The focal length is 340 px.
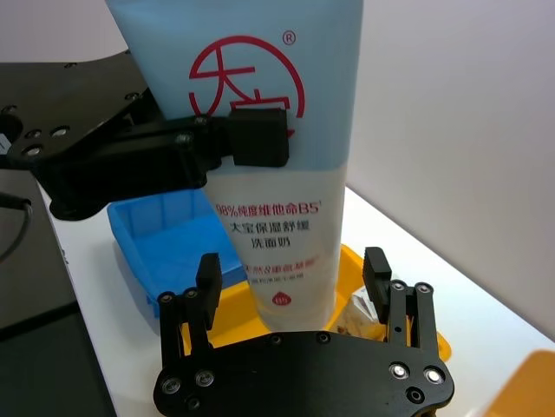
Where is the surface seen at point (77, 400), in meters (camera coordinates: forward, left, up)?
(1.002, 0.597, -0.572)

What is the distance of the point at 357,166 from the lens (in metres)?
0.65

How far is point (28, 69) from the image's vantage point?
0.13 m

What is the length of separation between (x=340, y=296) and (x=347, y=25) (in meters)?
0.41

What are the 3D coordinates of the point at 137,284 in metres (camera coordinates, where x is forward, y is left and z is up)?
(0.439, 0.183, -0.099)

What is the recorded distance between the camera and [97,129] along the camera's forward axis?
0.10m

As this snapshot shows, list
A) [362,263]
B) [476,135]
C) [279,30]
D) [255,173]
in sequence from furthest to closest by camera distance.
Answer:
1. [476,135]
2. [362,263]
3. [255,173]
4. [279,30]

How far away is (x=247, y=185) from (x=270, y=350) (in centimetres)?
5.8

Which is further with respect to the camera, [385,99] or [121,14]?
[385,99]

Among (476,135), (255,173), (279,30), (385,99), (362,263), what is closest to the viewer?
(279,30)

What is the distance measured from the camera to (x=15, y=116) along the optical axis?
0.11 meters

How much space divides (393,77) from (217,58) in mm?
502

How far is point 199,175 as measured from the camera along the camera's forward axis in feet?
0.35

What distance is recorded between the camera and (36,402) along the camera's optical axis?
98.8cm

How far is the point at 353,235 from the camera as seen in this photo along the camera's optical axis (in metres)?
0.57

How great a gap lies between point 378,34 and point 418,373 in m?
0.54

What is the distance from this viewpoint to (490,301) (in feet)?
1.62

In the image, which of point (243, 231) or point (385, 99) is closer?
point (243, 231)

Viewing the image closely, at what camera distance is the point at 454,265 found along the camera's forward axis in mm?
551

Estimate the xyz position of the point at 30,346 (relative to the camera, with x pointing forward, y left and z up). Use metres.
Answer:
(1.095, 0.805, -0.447)

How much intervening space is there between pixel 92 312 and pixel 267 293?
12.82 inches

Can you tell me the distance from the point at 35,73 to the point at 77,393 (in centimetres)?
119.4

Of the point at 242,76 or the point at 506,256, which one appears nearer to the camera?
the point at 242,76
